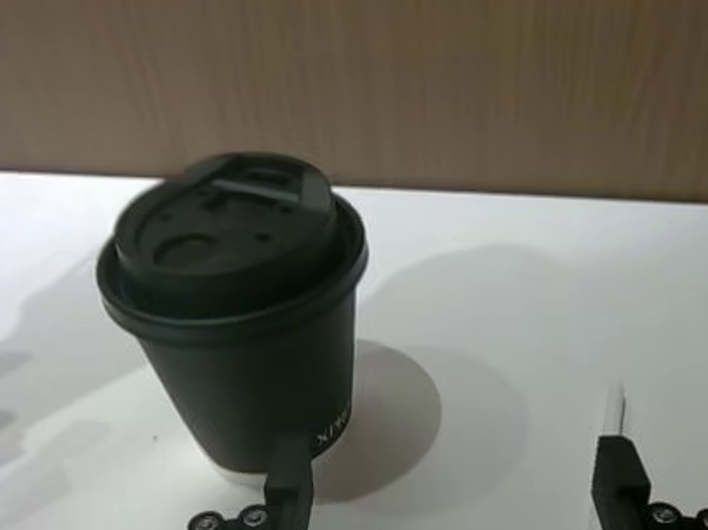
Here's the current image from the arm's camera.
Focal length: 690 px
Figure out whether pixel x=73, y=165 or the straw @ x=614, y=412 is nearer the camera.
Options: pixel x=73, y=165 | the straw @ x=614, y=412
the straw @ x=614, y=412

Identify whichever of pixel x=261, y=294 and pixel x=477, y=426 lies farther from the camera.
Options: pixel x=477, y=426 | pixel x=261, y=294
pixel x=477, y=426

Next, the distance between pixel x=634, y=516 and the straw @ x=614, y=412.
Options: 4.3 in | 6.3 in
6.3 in

